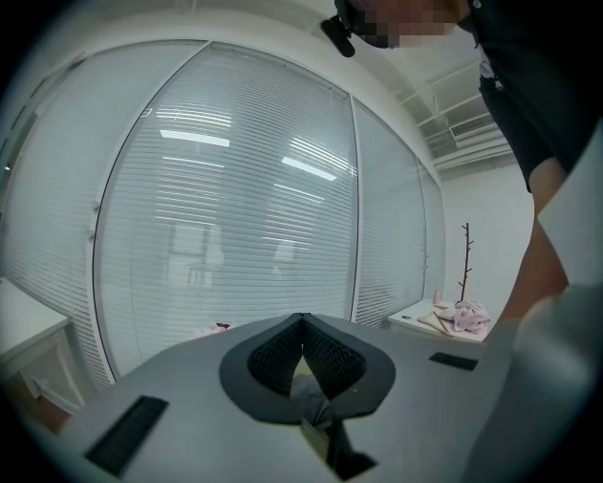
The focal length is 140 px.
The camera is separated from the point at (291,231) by 56.6 cm.
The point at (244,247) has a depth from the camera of 48.3 cm.
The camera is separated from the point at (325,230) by 63.8 cm.
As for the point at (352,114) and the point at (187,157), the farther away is the point at (352,114).
